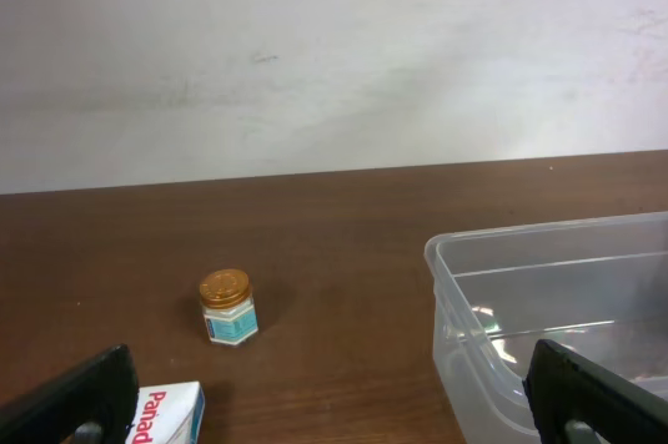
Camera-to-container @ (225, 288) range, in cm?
30.8 centimetres
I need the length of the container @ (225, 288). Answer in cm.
6.0 centimetres
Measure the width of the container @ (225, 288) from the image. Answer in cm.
3.7 centimetres
